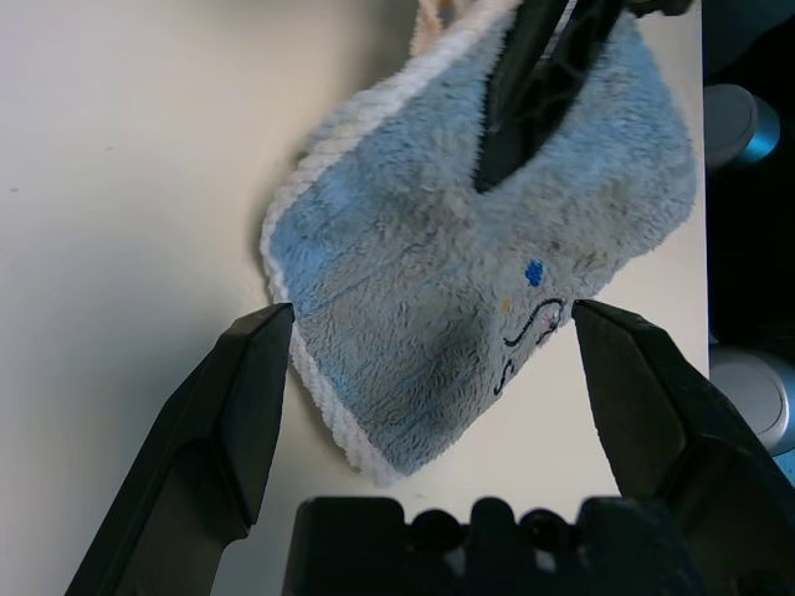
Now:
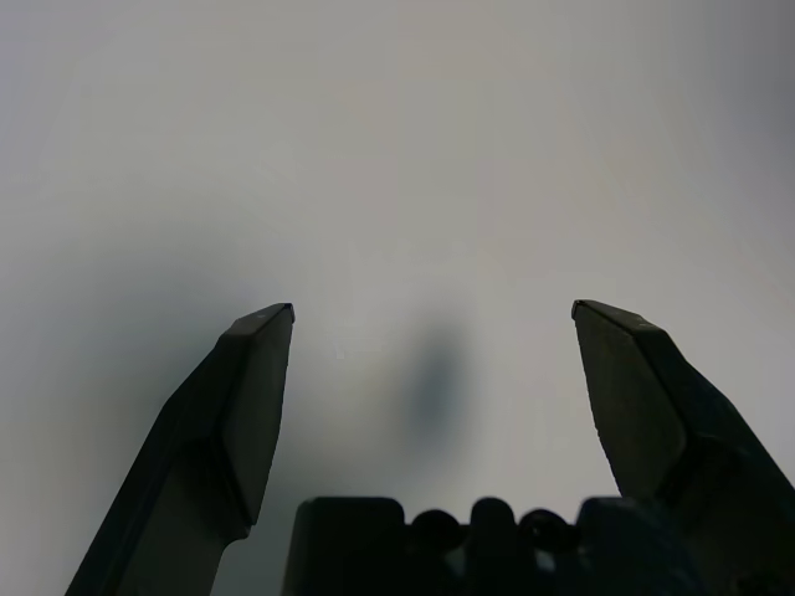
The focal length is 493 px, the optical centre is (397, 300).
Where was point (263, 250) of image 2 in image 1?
[164, 266]
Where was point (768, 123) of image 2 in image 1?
[687, 88]
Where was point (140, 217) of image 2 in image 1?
[20, 243]
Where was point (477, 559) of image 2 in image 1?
on the gripper
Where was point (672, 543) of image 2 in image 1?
on the gripper
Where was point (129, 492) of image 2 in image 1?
on the gripper
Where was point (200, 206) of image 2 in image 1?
[88, 225]
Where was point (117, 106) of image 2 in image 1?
out of view
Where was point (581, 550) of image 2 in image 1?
on the gripper
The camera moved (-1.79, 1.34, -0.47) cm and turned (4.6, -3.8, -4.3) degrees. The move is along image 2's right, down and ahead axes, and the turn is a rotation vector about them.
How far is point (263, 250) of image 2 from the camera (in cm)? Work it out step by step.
In image 1: (164, 266)
Lens distortion: small
Corrected for the turn = (164, 266) rotated by (-4.6, 3.8, 4.3) degrees = (205, 290)
Disparity in x = 205 - 263 = -58 px
Pixels from centre = 205 - 397 = -192 px
Depth = (focal length * move right - pixels from centre * move ahead) / disparity = (493 * (-1.79) - (-192) * (-0.47)) / (-58) = (-882.47 - 90.24) / (-58) = -972.71 / (-58) = 16.8 cm
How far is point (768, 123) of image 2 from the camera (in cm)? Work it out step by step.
In image 1: (687, 88)
Lens distortion: small
Corrected for the turn = (687, 88) rotated by (-4.6, 3.8, 4.3) degrees = (737, 149)
Disparity in x = 737 - 768 = -31 px
Pixels from centre = 737 - 397 = 340 px
Depth = (focal length * move right - pixels from centre * move ahead) / disparity = (493 * (-1.79) - 340 * (-0.47)) / (-31) = (-882.47 - (-159.8)) / (-31) = -722.67 / (-31) = 23.3 cm
